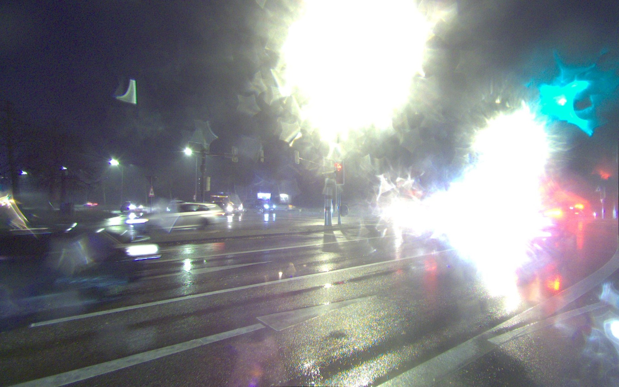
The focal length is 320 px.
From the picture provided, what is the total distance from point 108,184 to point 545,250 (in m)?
39.7

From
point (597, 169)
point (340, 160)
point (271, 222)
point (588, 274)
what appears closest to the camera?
point (588, 274)

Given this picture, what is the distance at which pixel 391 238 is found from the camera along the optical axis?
38.1ft

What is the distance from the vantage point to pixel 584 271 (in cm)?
640

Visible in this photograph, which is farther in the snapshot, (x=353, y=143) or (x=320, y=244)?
(x=353, y=143)

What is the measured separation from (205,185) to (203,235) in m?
15.8

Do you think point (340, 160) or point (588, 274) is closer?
point (588, 274)

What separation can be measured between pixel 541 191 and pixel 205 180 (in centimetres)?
2307

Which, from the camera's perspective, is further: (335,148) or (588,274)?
(335,148)

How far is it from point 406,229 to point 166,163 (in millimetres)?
70004

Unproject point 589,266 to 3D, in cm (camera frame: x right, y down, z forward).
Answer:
(601, 148, 687)

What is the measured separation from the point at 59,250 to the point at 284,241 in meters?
6.97

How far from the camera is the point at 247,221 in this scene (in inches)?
795

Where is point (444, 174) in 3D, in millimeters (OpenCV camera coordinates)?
(18371, -2771, 44020)

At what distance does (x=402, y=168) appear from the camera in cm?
4799

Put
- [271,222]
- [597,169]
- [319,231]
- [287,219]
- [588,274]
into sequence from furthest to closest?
[597,169] → [287,219] → [271,222] → [319,231] → [588,274]

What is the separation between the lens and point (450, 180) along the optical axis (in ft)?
44.3

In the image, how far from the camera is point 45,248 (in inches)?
163

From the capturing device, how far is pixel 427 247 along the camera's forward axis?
9.35 metres

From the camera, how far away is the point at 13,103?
24.5 meters

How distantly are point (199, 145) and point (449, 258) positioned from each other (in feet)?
75.7

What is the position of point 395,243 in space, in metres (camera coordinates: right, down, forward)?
(2.68, 1.47, 10.18)

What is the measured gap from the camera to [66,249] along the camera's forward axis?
4223 millimetres
